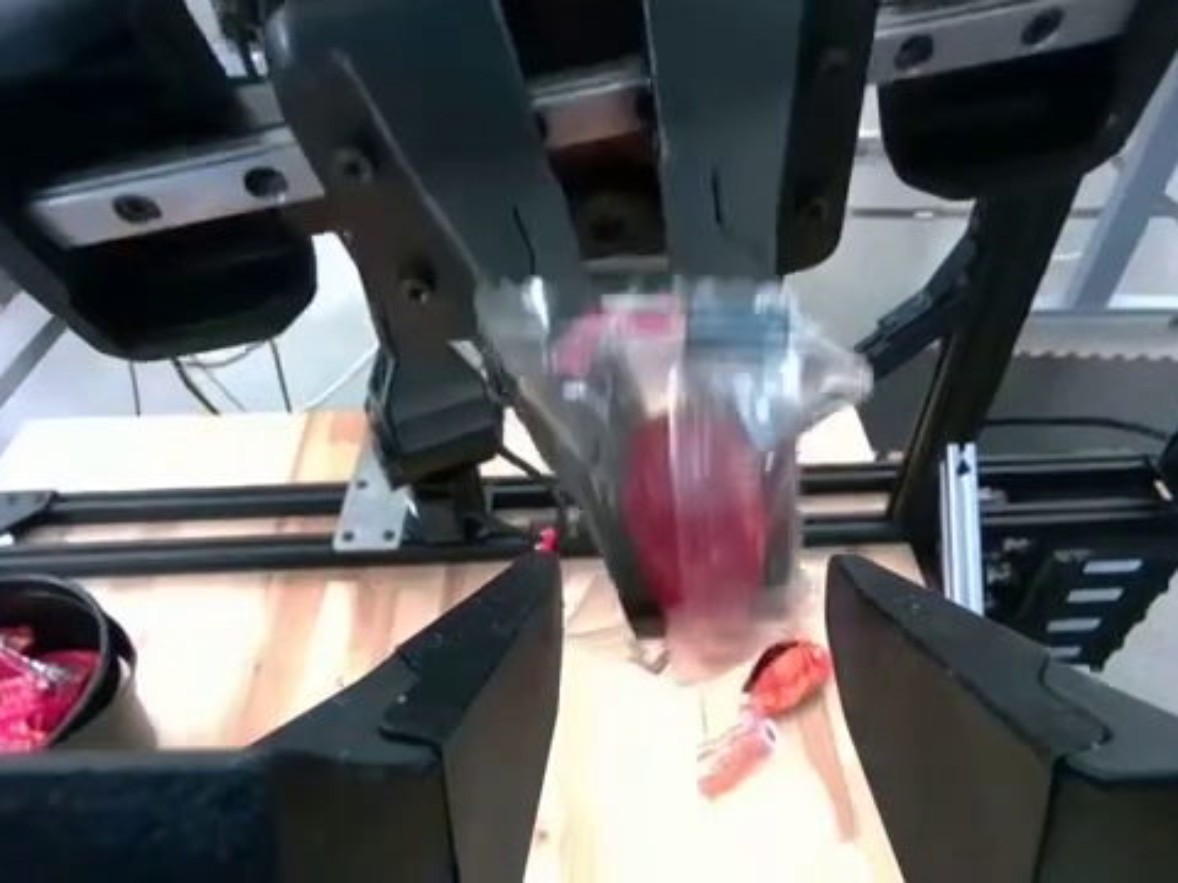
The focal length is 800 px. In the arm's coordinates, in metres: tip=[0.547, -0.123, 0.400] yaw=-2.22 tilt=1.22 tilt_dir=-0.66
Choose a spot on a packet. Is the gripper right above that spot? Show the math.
Packet: at (693, 479)
Spot straight below the gripper: (698, 587)
Offset right in the picture ≈ -0.004 m
Offset up in the picture ≈ -0.017 m (measured in the arm's xy plane; from this camera angle, the point appears above the landing spot)
Picture right, in the arm's axes = (cos(yaw), sin(yaw)) = (cos(-2.22), sin(-2.22)) = (-0.605, -0.797)
Picture up, in the arm's axes = (-sin(yaw), cos(yaw)) = (0.797, -0.605)
Move = offset right * picture right + offset up * picture up = -0.004 * (-0.605, -0.797) + (-0.017) * (0.797, -0.605) = (-0.011, 0.013) m
New position = tip + move = (0.547, -0.123) + (-0.011, 0.013) = (0.536, -0.110) m
Distance to move = sqrt((-0.011)^2 + 0.013^2) = 0.017 m
Lined up (within 0.02 m)? 0.017 < 0.02, so yes
